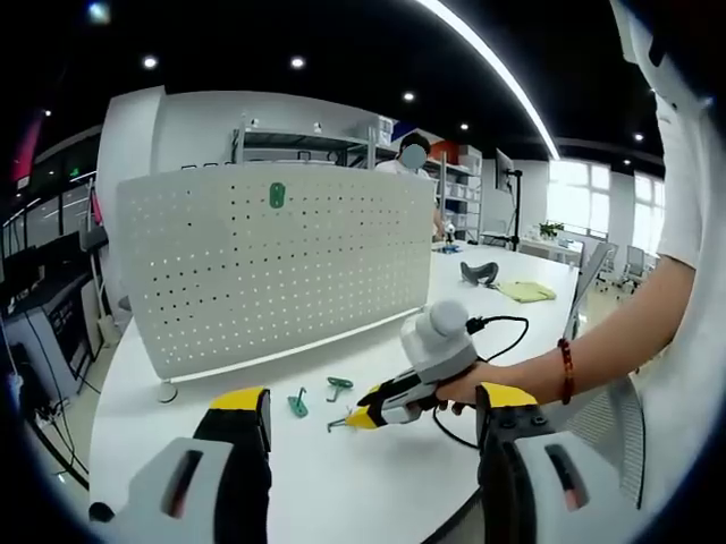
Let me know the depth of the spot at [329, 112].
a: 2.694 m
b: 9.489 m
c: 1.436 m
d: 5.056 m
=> a
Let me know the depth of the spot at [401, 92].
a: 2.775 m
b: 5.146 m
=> a
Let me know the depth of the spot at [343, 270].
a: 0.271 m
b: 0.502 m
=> b
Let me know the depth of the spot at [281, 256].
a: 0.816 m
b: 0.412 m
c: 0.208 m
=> b
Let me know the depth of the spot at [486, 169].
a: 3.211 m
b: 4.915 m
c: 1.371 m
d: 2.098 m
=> b
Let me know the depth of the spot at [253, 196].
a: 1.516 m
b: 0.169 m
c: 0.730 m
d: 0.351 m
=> d
